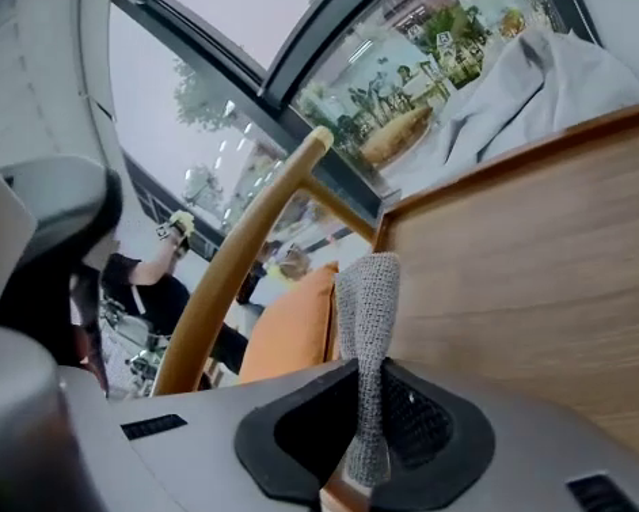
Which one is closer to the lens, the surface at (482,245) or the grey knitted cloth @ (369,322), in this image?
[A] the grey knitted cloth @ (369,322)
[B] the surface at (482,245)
A
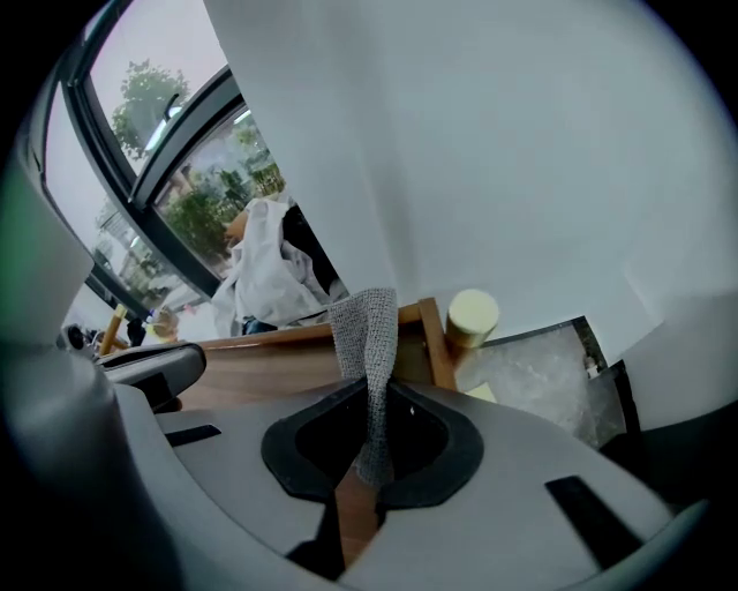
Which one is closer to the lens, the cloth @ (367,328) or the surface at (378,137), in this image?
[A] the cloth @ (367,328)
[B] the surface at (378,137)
A
